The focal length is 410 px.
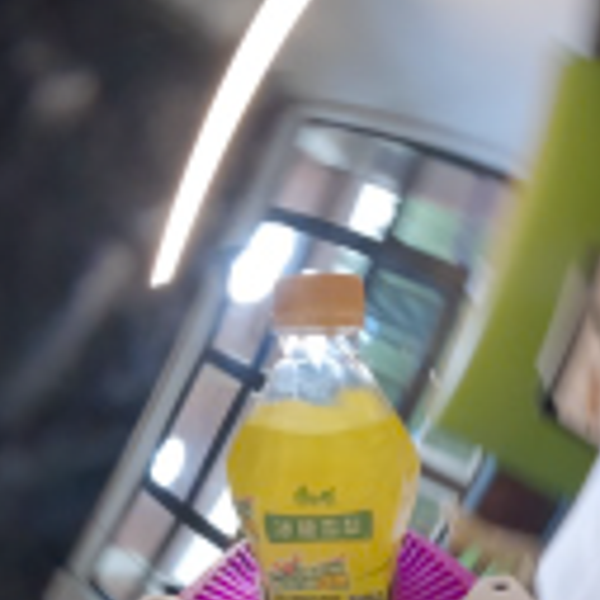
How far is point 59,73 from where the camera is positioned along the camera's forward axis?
1735mm

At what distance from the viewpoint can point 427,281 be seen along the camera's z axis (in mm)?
2998

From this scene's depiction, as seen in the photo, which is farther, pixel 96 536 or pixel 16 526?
pixel 96 536

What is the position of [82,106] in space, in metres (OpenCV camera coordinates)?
(-1.289, -1.209, 1.996)

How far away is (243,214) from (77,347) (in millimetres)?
1788

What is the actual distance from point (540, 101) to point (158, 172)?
245.0 centimetres

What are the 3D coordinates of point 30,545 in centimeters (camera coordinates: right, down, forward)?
(-250.6, 205.4, 259.9)

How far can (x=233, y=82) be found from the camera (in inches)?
40.74

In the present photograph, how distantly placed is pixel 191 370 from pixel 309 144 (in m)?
2.286

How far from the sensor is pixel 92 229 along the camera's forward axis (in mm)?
2467

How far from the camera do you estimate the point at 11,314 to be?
216.0cm

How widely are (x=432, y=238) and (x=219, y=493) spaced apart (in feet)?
8.944

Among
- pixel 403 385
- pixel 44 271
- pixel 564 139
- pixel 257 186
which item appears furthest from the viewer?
pixel 257 186

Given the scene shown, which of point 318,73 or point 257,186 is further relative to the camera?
point 257,186

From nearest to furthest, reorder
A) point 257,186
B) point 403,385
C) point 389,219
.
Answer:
point 403,385 → point 389,219 → point 257,186

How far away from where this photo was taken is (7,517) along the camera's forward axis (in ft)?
7.762

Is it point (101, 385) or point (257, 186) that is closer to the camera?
point (101, 385)

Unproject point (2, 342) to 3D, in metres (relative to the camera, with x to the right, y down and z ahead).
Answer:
(-1.937, 0.181, 2.146)

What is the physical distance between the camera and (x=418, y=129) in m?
3.034

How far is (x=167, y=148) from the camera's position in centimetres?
267.8

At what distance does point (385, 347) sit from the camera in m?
3.041

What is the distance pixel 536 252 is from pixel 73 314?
8.947ft

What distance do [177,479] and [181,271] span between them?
1836 mm
